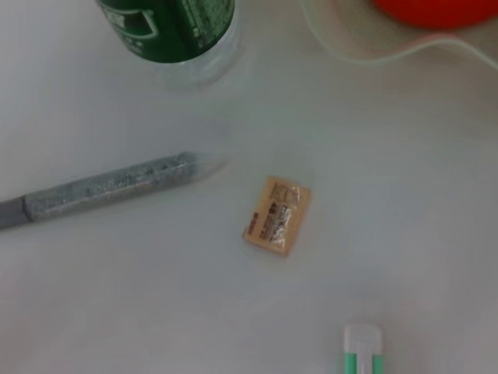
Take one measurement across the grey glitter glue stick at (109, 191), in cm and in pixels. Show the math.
Actual span: about 1.5 cm
Edge pixels: (105, 173), (113, 203)
Apparent span = sqrt((113 - 105)^2 + (203 - 173)^2) = 31 px
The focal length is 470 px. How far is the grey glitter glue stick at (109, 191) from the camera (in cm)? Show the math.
Depth = focal length * actual span / apparent span = 470 * 1.5 / 31 = 22.7 cm
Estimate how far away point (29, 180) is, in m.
0.244
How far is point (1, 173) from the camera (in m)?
0.247
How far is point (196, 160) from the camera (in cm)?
23.5
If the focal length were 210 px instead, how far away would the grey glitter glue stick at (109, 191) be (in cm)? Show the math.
Depth = focal length * actual span / apparent span = 210 * 1.5 / 31 = 10.2 cm
